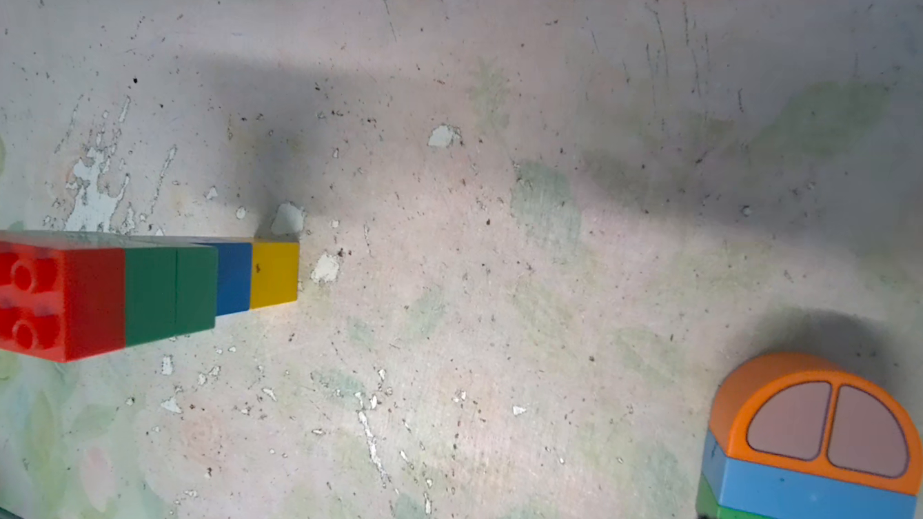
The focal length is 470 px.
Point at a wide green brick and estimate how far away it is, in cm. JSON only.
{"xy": [196, 259], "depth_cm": 18.0}
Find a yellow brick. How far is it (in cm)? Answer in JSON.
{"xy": [274, 276], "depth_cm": 24.9}
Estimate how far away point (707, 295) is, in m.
0.211
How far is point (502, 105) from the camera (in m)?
0.231
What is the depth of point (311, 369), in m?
0.271
